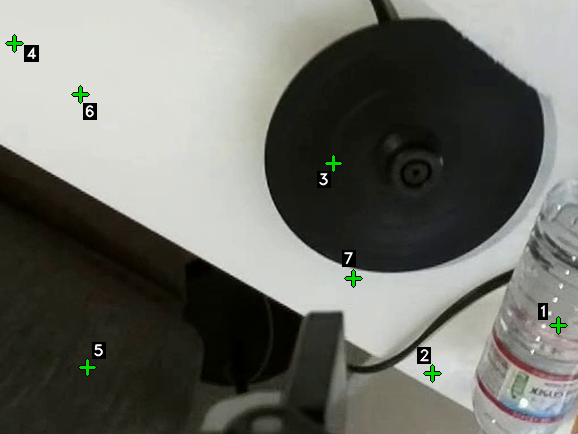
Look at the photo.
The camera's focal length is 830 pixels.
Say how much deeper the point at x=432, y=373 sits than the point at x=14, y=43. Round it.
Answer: 13 cm
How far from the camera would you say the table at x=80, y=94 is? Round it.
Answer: 41 cm
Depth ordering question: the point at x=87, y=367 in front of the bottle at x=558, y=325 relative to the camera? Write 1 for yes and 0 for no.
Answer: 0
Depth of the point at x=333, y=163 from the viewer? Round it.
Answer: 42 cm
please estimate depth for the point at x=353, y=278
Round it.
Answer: 48 cm
